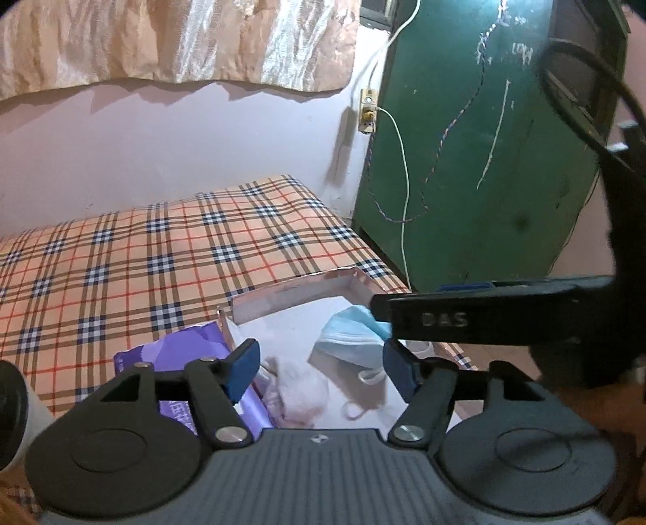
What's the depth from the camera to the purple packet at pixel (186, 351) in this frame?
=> Roughly 20.1 cm
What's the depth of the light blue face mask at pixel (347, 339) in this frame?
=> Roughly 28.9 cm
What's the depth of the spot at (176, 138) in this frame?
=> Roughly 77.9 cm
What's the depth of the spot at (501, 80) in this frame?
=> Roughly 52.1 cm
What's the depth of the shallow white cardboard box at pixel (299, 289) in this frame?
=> Roughly 35.8 cm
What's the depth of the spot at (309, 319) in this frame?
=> Roughly 34.5 cm
